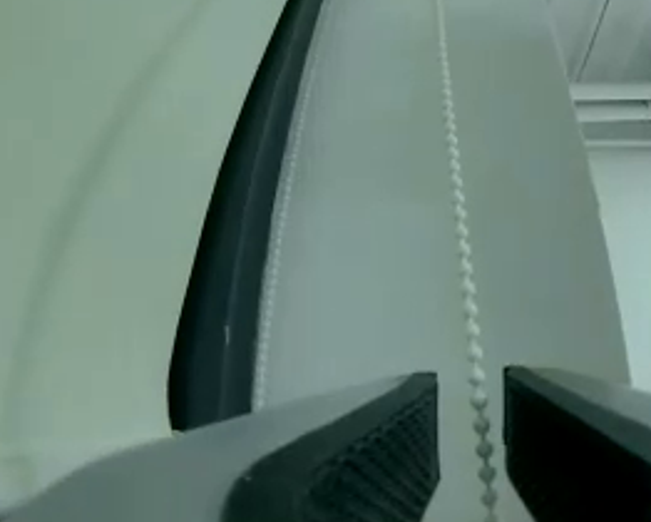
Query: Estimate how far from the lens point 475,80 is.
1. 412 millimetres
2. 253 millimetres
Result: 2.
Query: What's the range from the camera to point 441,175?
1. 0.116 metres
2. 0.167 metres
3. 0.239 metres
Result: 3.
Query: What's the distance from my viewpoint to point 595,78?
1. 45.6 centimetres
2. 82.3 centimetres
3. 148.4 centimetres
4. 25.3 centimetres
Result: 3.
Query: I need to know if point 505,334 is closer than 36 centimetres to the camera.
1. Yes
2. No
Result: 1.
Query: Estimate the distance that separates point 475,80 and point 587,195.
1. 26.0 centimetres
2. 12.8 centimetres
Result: 2.
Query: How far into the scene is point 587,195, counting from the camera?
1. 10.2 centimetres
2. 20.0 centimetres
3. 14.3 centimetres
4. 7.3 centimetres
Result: 2.
